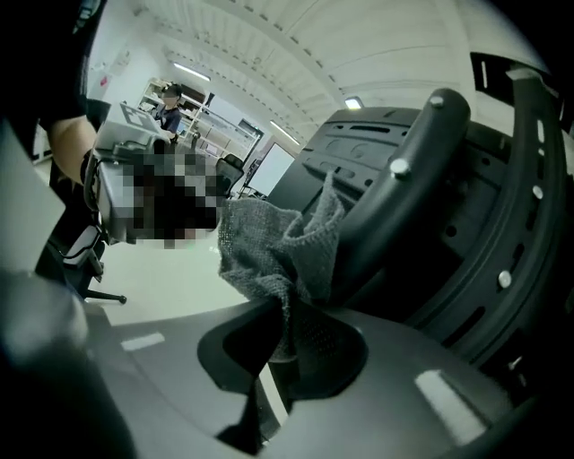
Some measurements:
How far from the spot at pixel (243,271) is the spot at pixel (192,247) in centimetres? Approx. 181.4 centimeters.
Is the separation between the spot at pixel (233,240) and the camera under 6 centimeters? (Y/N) N.
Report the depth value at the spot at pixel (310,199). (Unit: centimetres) Approx. 36.1 centimeters.
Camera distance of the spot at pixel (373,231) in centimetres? Approx. 9.6 centimeters.
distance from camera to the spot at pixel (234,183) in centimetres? Approx. 229.2 centimeters.
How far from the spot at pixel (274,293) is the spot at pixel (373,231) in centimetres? Approx. 9.1 centimeters.
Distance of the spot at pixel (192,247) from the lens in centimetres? Approx. 148.6 centimeters.
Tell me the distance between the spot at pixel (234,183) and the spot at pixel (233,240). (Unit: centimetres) Approx. 251.9 centimeters.
